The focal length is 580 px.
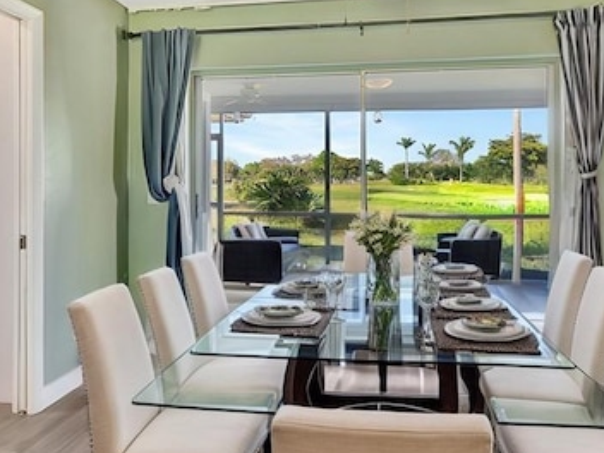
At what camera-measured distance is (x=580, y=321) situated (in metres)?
2.63

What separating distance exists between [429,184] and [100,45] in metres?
2.55

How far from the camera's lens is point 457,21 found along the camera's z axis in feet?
12.9

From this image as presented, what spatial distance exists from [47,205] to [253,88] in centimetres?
187

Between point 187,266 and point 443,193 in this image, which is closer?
point 187,266

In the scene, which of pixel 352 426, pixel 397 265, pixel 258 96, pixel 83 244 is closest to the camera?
pixel 352 426

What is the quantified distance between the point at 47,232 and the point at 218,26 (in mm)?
1955

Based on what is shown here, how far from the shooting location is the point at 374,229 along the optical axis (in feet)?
8.57

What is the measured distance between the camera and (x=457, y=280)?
3.23 meters

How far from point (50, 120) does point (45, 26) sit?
54 cm

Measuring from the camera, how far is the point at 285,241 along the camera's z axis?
4637 mm

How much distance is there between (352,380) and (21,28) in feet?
9.59

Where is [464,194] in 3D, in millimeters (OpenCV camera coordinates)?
(1176, -240, 4258)

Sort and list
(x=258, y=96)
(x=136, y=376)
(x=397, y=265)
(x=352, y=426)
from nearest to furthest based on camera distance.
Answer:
(x=352, y=426) < (x=136, y=376) < (x=397, y=265) < (x=258, y=96)

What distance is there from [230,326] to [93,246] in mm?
1892

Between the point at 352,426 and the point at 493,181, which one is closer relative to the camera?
the point at 352,426

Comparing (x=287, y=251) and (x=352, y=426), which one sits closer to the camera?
(x=352, y=426)

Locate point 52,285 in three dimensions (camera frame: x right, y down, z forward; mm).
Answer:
(-1481, 345, 3417)

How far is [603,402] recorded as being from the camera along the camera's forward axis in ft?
6.26

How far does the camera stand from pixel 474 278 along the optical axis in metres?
3.37

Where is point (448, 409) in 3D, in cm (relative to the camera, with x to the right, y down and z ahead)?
(56, 70, 231)

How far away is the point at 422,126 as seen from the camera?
4.23m

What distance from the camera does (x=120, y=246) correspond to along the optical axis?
4.30 metres
